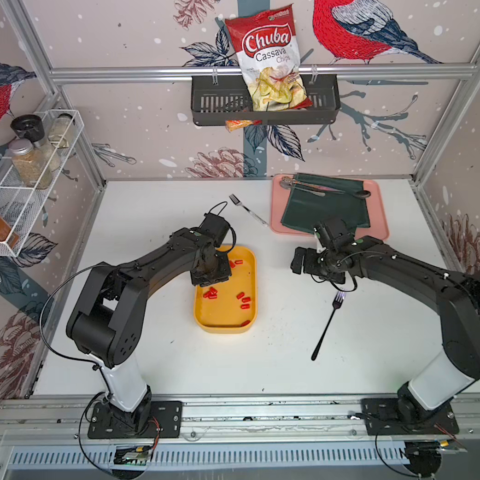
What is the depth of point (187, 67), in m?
0.969
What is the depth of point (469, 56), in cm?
94.6
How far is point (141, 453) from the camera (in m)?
0.714
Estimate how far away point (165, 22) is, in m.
0.875
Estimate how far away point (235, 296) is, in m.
0.939
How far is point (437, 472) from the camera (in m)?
0.687
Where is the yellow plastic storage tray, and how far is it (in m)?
(229, 306), 0.917 m
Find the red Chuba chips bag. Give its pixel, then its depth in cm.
(266, 43), 83.0 cm
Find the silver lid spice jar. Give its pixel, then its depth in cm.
(27, 160), 72.2 cm
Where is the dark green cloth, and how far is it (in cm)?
(304, 209), 114.9 cm
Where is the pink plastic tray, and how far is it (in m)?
(377, 230), 1.079 m
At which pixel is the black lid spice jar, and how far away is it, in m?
(30, 126), 0.748 m
